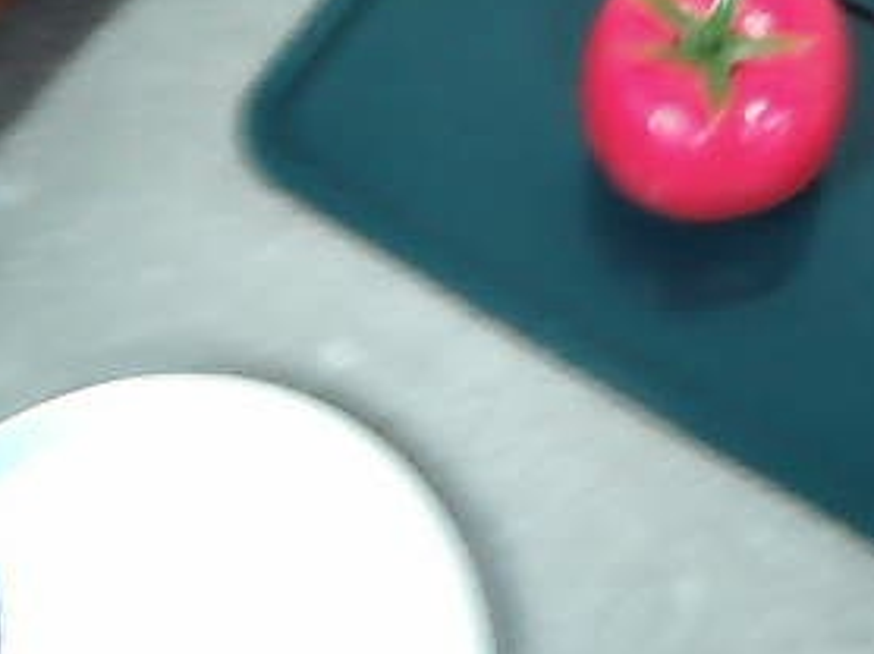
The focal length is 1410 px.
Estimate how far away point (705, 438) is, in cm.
41.0
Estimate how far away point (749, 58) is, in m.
0.384
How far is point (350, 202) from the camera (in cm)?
44.5
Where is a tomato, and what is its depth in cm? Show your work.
Pixel: (721, 64)
Edge pixels: (583, 77), (850, 77)
Apparent size = 850 - 583 = 267 px
Actual size ≈ 7.4 cm
Depth = focal length × actual size / apparent size = 1410 × 7.4 / 267 = 39.1 cm
